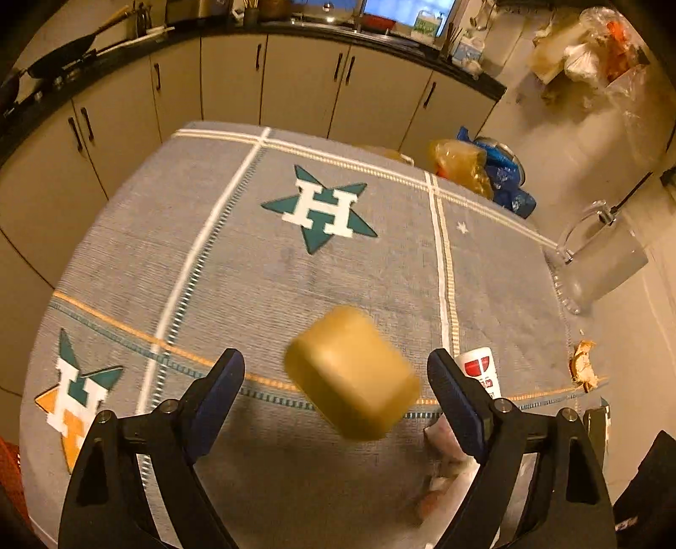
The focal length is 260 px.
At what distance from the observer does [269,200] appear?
0.22 m

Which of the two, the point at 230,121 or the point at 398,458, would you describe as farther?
the point at 230,121

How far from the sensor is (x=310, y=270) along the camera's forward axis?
0.19 meters

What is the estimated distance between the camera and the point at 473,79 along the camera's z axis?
76.7cm

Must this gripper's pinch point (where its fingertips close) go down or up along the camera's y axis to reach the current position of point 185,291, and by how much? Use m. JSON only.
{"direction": "up", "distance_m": 0.027}

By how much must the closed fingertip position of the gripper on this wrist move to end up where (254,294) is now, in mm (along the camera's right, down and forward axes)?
(-56, -25, 43)

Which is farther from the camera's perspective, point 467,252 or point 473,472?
point 467,252

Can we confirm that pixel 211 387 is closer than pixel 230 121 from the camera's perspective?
Yes

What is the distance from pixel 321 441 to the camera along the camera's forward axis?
0.14 meters

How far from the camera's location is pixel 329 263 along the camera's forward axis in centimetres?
20.1

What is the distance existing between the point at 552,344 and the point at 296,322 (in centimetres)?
28.4

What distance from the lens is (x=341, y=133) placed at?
1160mm

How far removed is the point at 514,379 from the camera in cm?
18.4

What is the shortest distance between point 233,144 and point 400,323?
10.18 inches

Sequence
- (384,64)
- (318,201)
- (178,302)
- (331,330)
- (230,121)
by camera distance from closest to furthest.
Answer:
(331,330) → (178,302) → (318,201) → (384,64) → (230,121)

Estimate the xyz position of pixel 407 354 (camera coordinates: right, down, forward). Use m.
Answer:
(0.052, 0.053, 0.178)

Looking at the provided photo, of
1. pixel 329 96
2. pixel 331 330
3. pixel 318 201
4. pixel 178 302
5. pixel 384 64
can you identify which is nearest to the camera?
pixel 331 330

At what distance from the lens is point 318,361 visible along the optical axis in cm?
10.2

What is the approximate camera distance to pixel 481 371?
0.505ft

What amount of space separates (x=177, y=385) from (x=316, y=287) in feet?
0.39

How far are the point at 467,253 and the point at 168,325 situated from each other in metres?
0.28

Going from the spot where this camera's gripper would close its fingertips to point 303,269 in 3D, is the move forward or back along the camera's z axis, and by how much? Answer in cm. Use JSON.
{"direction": "forward", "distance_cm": 6.3}

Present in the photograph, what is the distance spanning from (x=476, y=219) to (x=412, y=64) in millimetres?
996

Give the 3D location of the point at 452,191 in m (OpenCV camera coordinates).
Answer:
(0.151, -0.116, 0.300)

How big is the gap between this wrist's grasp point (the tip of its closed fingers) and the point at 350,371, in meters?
0.03

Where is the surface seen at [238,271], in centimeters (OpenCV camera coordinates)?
(-7.1, -0.7, 17.9)

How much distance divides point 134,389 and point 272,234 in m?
0.16
